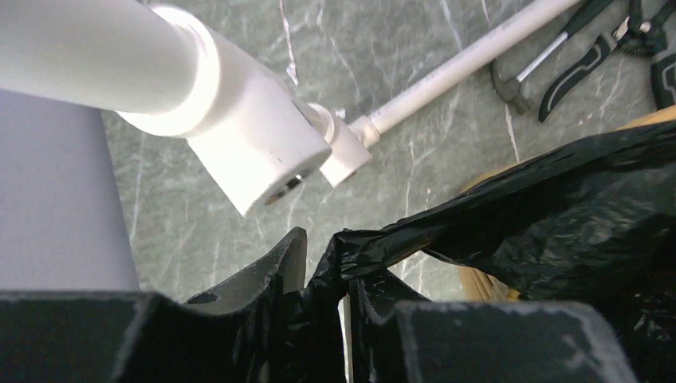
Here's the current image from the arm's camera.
Suppose this picture is shown in a mirrored, selfie-style preview. Does the hammer @ x=508, y=88 appear on the right or left side of the white pipe @ x=95, y=53?
Left.
If some code reports x(the white pipe @ x=95, y=53) > x(the hammer @ x=508, y=88) for this photo, which way across the image, right or left, does its x-axis run?
Left.
If a torch held at the camera lights two identical objects, which ends up lit more weakly, the hammer @ x=508, y=88 or the white pipe @ x=95, y=53?
The hammer.
A rope from the camera is just long enough to reach the hammer @ x=508, y=88. Would it reach the white pipe @ x=95, y=53 too?
Yes.
